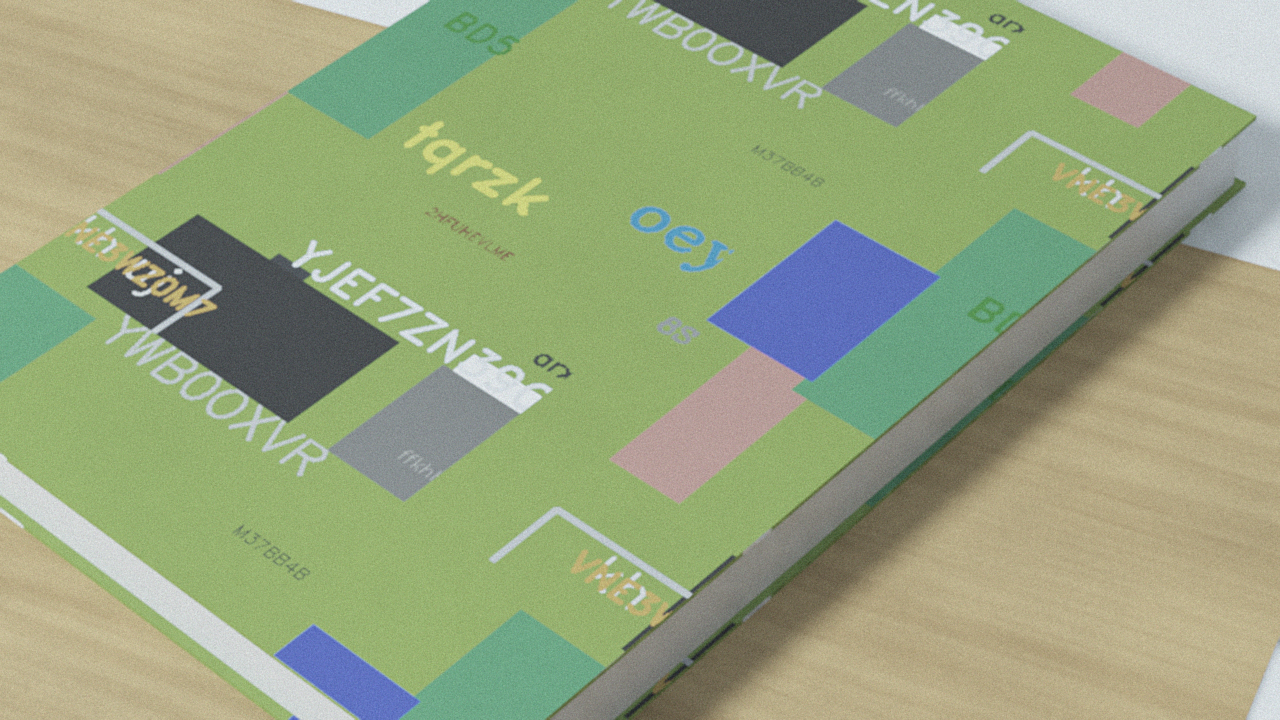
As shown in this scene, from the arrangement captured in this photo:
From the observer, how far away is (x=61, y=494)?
453mm

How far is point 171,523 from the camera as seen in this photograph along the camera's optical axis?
0.45 meters

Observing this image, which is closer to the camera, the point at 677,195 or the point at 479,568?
the point at 479,568

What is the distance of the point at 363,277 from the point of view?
489 millimetres

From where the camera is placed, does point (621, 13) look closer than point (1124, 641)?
No

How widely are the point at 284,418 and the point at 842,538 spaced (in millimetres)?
93

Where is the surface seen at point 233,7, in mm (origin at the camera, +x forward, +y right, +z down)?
(575, -82, -71)

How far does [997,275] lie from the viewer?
486mm

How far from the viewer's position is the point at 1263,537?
0.46 meters

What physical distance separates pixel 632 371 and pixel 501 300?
0.094 feet

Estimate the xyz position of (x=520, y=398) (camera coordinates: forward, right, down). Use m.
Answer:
(0.466, -0.019, 0.006)

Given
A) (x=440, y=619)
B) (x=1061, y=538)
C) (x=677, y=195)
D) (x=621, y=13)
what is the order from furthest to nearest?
(x=621, y=13)
(x=677, y=195)
(x=1061, y=538)
(x=440, y=619)

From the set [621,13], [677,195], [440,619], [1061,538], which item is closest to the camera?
[440,619]

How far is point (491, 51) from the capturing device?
53.5 cm

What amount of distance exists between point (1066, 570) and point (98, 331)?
16.5 centimetres

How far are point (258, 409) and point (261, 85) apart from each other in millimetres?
109

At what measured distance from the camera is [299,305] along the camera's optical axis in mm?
484

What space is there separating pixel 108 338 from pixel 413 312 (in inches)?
2.01

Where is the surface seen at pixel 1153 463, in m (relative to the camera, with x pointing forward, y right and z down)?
(0.476, 0.085, 0.017)

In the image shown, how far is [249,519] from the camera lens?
44.8 cm

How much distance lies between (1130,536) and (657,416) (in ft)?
0.26

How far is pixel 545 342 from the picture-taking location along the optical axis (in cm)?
47.6
